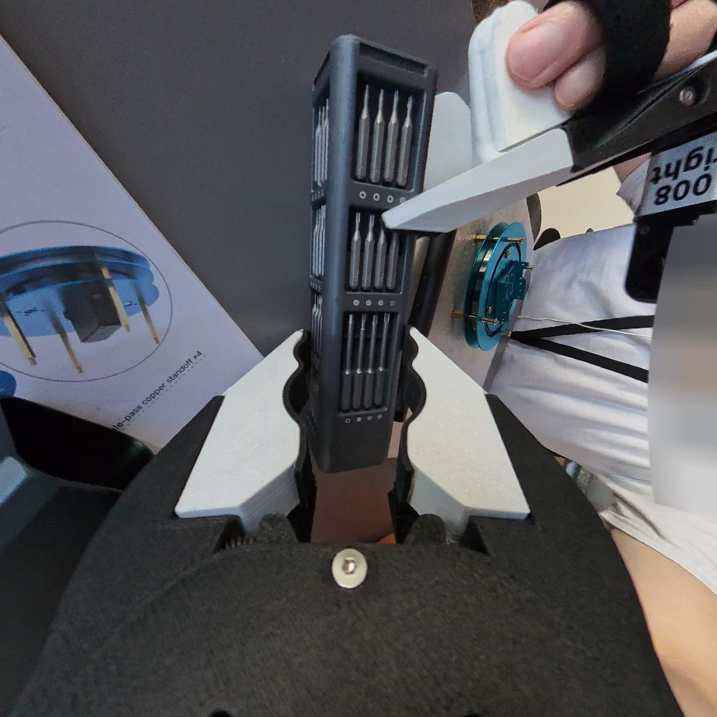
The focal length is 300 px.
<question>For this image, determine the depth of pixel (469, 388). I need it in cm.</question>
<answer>9.5 centimeters.</answer>
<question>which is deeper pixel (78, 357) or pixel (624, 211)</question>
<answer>Pixel (624, 211).</answer>
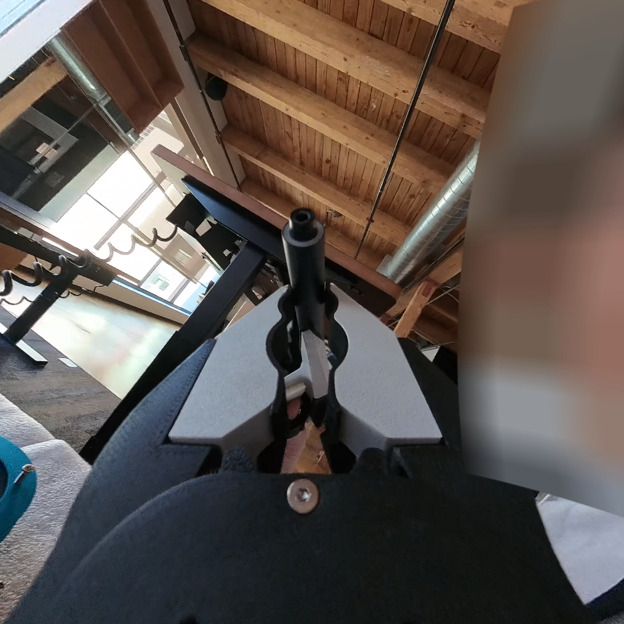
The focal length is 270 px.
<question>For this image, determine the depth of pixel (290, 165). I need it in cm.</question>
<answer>419.7 centimeters.</answer>
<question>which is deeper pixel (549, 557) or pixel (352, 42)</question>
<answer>Pixel (352, 42).</answer>
